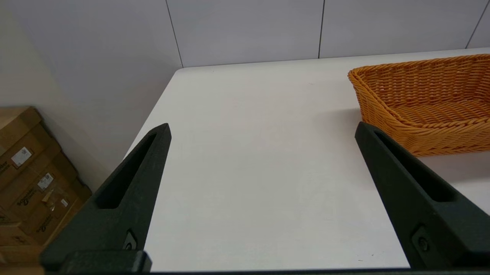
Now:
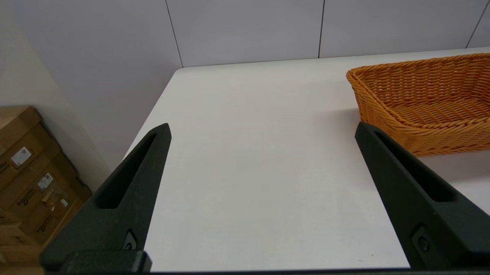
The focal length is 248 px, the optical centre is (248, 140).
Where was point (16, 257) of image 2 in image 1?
[16, 257]
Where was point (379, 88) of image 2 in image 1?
[381, 88]
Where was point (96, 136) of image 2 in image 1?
[96, 136]
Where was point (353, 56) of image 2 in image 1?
[353, 56]
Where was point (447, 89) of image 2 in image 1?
[448, 89]
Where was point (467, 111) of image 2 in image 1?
[469, 112]
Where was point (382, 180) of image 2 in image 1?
on the gripper
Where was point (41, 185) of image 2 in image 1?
[42, 185]
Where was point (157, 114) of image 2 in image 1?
[157, 114]
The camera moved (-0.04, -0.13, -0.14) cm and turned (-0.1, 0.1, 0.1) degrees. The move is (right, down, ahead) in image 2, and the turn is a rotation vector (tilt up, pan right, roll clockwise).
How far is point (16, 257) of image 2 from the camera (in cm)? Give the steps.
Match in image 1: (16, 257)
Lens distortion: small
Corrected for the turn = (16, 257) rotated by (0.1, -0.1, -0.1) degrees = (16, 257)
Shift in x = 16 - 16 = 0 px, too small to triangulate
Estimated depth ≈ 100.1 cm
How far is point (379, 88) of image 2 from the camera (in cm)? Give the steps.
Match in image 1: (381, 88)
Lens distortion: small
Corrected for the turn = (381, 88) rotated by (0.1, -0.1, -0.1) degrees = (380, 87)
Shift in x = 380 - 379 = 1 px, too small to triangulate
Estimated depth ≈ 45.6 cm
